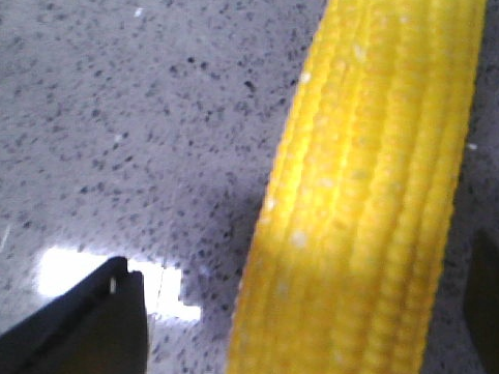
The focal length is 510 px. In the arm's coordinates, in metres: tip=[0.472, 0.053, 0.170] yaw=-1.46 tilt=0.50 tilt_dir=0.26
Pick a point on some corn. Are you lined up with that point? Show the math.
Corn: at (343, 270)
Spot straight below the gripper: (308, 285)
Offset right in the image ≈ 0.009 m
Offset up in the image ≈ 0.004 m
Image right, in the arm's axes = (cos(yaw), sin(yaw)) = (cos(-1.46), sin(-1.46)) = (0.111, -0.994)
Image up, in the arm's axes = (-sin(yaw), cos(yaw)) = (0.994, 0.111)
Move = offset right × image right + offset up × image up = 0.009 × (0.111, -0.994) + 0.004 × (0.994, 0.111) = (0.005, -0.009) m
Goal = tip + move = (0.472, 0.053) + (0.005, -0.009) = (0.477, 0.044) m
Length of the move = √(0.005² + (-0.009)²) = 0.010 m
Lined up (within 0.02 m)? 0.010 < 0.02, so yes
